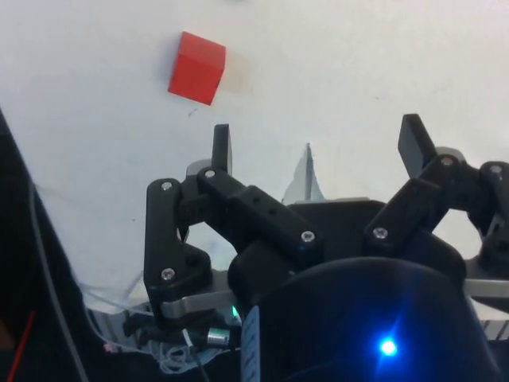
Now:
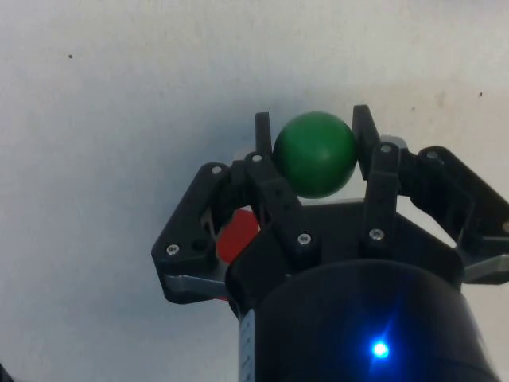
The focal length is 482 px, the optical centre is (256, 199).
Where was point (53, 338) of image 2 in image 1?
[71, 146]
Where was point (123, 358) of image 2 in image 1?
[122, 168]
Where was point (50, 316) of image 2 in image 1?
[71, 125]
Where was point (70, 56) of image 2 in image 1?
out of view
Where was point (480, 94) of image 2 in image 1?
out of view
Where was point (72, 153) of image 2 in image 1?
out of view
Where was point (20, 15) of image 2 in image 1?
out of view
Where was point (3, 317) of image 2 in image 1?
[36, 124]
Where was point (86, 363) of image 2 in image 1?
[93, 170]
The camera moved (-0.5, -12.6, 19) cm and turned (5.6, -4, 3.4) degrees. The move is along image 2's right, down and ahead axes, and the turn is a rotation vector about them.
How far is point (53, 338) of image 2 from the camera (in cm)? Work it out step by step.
Same point in image 1: (71, 146)
Lens distortion: small
Without the rotation = (71, 146) rotated by (-5.6, 4, -3.4) degrees = (108, 204)
Shift in y = 204 - 338 = -134 px
Pixels from centre = 204 - 199 = 5 px
Depth = (focal length · move down - pixels from centre · move ahead) / shift = (482 · (-12.6) - 5 · 19) / (-134) = (-6073.2 - 95) / (-134) = -6168.2 / (-134) = 46.0 cm
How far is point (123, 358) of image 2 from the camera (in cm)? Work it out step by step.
Same point in image 1: (122, 168)
Lens distortion: small
Without the rotation = (122, 168) rotated by (-5.6, 4, -3.4) degrees = (158, 222)
Shift in y = 222 - 358 = -136 px
Pixels from centre = 222 - 199 = 23 px
Depth = (focal length · move down - pixels from centre · move ahead) / shift = (482 · (-12.6) - 23 · 19) / (-136) = (-6073.2 - 437) / (-136) = -6510.2 / (-136) = 47.9 cm
